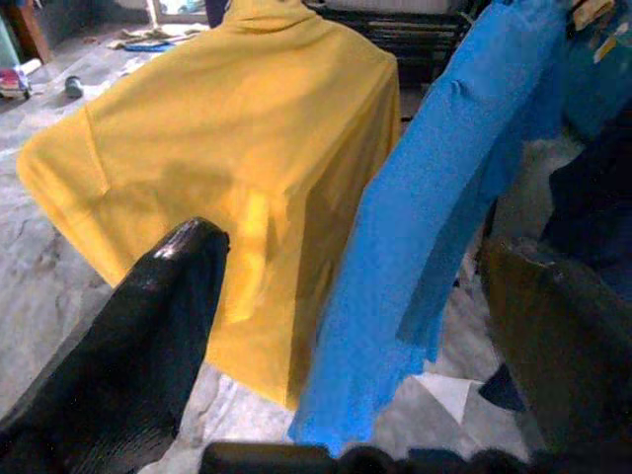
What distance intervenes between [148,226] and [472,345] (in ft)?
2.791

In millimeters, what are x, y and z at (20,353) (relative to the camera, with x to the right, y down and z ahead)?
(-658, 267, 874)

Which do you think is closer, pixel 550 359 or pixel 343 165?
pixel 550 359

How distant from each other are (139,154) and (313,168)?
14.3 centimetres

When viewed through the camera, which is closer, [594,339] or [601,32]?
[594,339]

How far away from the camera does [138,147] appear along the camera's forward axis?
0.817 ft

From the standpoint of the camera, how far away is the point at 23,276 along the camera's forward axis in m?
1.035

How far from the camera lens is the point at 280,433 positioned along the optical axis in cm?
76.9

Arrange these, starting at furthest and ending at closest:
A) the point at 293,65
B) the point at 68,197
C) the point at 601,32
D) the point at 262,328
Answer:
the point at 601,32, the point at 262,328, the point at 293,65, the point at 68,197

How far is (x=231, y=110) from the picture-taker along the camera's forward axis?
28.6cm

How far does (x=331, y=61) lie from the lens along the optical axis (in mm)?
336

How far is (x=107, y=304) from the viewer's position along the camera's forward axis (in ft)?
0.208

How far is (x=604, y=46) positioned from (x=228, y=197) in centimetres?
77.9

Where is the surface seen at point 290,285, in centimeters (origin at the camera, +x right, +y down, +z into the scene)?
(-2.8, 5.4, 39.8)

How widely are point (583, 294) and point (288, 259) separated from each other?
317 millimetres

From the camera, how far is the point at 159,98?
248 millimetres

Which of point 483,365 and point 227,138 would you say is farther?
point 483,365

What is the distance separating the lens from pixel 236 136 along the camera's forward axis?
29.5 centimetres

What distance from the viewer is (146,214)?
0.880 feet

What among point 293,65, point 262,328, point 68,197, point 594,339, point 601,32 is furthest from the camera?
point 601,32

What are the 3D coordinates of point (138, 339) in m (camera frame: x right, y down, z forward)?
(-0.028, 0.016, 0.061)

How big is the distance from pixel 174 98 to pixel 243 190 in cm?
8.5

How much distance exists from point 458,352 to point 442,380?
86 mm
